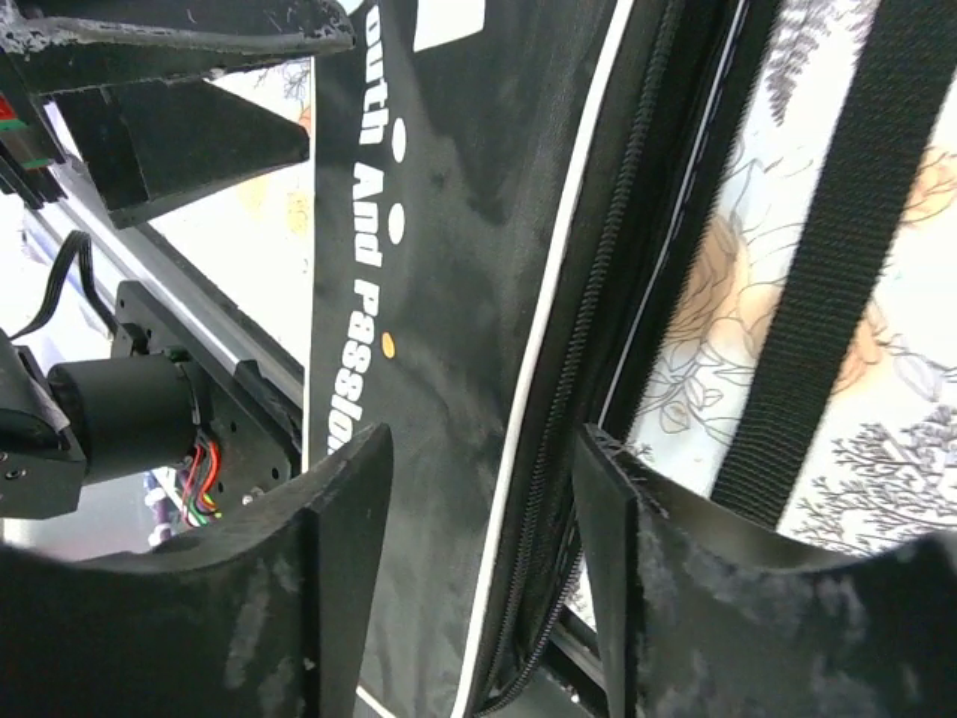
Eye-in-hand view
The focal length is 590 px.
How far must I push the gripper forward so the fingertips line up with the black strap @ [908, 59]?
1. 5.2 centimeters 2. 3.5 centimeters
1
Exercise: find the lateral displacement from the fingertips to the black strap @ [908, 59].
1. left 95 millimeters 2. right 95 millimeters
2
